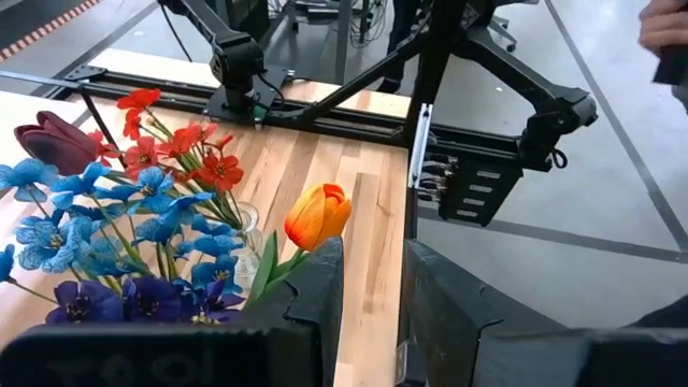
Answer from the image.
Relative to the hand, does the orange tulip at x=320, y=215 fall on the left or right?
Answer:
Left
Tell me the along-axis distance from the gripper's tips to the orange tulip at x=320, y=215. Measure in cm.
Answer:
8.4 cm
